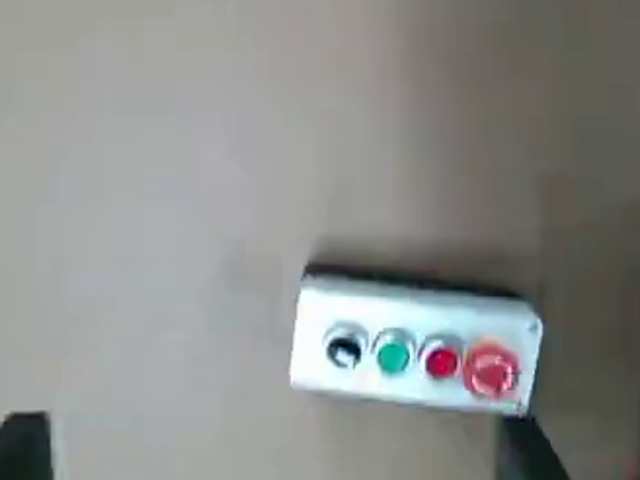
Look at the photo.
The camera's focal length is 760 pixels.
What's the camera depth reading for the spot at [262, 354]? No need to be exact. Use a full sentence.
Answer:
The distance between the lens and the spot at [262, 354] is 0.61 metres.
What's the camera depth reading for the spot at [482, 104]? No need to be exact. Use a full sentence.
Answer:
The distance between the lens and the spot at [482, 104] is 0.56 metres.
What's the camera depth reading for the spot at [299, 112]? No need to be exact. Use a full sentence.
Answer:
The distance between the lens and the spot at [299, 112] is 0.56 metres.
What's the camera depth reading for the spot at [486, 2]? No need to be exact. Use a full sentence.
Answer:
The distance between the lens and the spot at [486, 2] is 0.54 metres.
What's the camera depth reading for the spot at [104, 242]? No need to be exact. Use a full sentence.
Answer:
The distance between the lens and the spot at [104, 242] is 0.59 metres.
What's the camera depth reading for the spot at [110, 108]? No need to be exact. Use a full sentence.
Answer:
The distance between the lens and the spot at [110, 108] is 0.56 metres.
